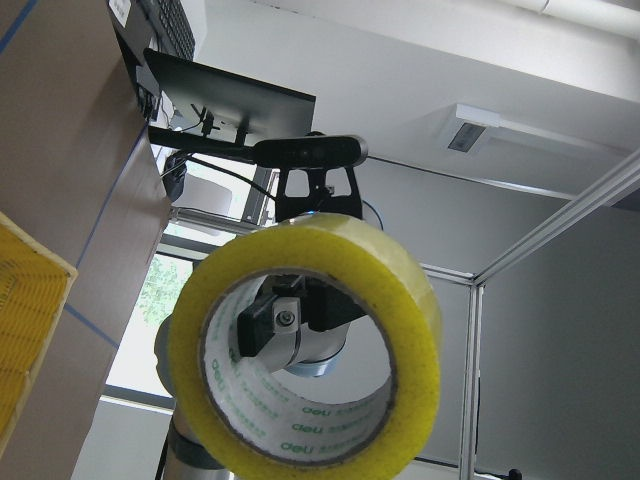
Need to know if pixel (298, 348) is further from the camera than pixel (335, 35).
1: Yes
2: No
2
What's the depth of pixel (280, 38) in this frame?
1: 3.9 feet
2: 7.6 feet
2
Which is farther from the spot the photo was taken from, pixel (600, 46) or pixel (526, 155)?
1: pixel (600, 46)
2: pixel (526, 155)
2
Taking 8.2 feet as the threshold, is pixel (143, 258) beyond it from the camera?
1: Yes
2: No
2
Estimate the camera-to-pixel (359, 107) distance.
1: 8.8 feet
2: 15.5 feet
1
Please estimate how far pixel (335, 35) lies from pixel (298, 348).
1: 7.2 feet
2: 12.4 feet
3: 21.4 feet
1
